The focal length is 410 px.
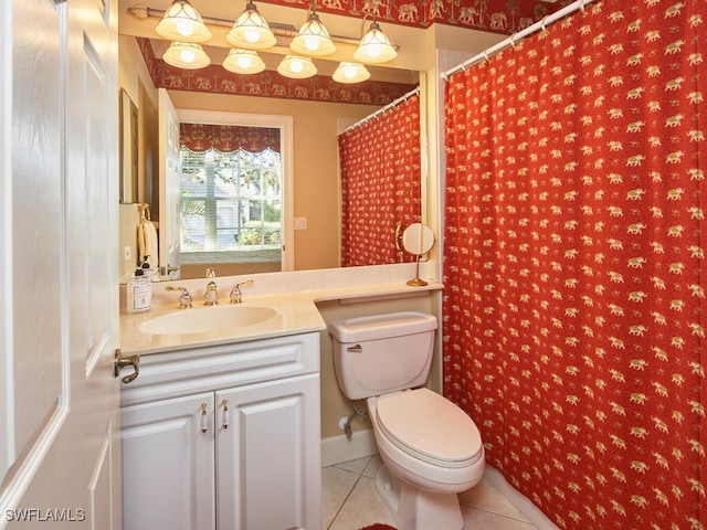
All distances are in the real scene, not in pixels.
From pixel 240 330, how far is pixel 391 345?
760 millimetres

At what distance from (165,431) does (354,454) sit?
3.72ft

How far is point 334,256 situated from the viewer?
202 centimetres

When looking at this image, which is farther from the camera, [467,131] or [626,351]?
[467,131]

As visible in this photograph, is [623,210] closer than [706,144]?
No

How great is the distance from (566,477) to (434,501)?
1.59 ft

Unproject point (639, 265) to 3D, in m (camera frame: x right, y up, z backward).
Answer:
(0.82, 0.00, -1.17)

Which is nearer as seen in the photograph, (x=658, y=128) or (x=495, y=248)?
(x=658, y=128)

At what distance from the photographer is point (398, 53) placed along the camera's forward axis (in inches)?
80.1

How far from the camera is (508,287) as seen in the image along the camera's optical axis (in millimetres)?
1697

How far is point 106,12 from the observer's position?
87 cm

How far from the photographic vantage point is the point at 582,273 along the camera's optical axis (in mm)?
1348

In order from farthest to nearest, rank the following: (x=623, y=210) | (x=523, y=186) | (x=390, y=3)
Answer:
1. (x=390, y=3)
2. (x=523, y=186)
3. (x=623, y=210)

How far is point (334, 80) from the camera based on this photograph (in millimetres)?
1980

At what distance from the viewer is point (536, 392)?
1582 millimetres

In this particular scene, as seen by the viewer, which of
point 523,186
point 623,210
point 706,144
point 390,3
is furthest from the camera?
point 390,3

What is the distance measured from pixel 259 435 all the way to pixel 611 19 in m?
1.69

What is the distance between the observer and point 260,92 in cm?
185

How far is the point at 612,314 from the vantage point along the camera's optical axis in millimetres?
1242

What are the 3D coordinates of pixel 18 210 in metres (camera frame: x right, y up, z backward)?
(-0.33, 0.05, -0.40)

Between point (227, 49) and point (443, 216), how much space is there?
50.4 inches

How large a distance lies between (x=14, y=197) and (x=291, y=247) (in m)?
1.55

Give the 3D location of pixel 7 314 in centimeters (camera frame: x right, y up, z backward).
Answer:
(-32, -5, -37)
